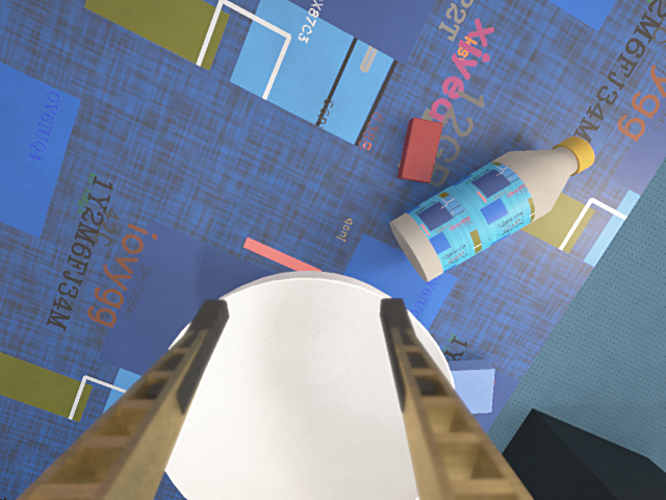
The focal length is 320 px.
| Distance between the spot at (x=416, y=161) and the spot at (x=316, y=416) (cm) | 26.8 |
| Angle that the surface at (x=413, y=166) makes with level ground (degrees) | 0 |
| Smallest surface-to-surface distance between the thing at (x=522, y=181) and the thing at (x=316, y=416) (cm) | 3.6 |
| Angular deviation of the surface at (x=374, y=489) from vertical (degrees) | 12 |
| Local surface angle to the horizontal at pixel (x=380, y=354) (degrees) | 46 |
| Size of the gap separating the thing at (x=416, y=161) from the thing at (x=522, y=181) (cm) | 1.2 |
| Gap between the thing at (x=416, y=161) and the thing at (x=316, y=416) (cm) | 10.3 |
